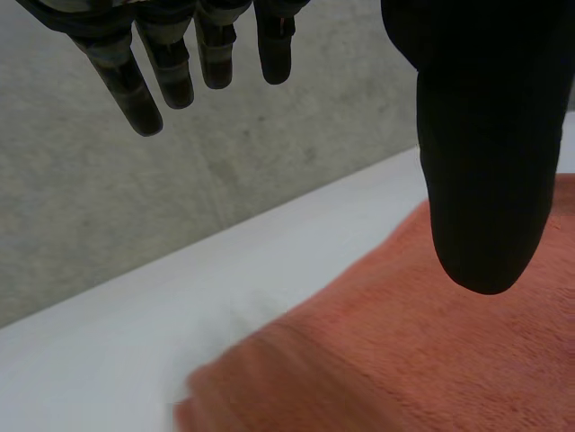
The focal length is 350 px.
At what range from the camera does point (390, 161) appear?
0.756m

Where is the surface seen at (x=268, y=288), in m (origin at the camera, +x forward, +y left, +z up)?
(0.372, 0.021, -0.073)

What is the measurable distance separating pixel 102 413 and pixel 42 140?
1.409 feet

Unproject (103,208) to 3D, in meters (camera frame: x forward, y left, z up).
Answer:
(0.568, 0.299, 0.017)

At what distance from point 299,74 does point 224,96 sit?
0.158 meters

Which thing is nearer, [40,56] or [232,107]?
[40,56]

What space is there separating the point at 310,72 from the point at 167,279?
0.468 m

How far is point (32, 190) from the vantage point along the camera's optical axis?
20.68 inches

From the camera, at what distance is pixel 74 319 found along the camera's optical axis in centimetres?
46.8

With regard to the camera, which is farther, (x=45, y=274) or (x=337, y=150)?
(x=337, y=150)

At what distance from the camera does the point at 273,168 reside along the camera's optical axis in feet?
2.234

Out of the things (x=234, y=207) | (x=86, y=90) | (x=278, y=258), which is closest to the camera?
(x=278, y=258)

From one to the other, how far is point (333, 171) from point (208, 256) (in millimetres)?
333

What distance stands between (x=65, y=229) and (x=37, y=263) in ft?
0.210

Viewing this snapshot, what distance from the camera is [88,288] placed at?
1.879ft

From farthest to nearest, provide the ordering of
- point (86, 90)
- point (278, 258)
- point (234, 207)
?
point (234, 207), point (86, 90), point (278, 258)

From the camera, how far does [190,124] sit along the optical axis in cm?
60.7

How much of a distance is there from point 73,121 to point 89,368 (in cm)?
37.9

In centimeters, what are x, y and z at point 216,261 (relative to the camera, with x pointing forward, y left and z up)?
(50.8, 10.4, -6.1)

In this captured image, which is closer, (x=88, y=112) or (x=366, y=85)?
(x=88, y=112)

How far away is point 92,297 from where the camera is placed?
0.531 meters

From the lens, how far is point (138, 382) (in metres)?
0.295

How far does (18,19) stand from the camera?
1.616 ft
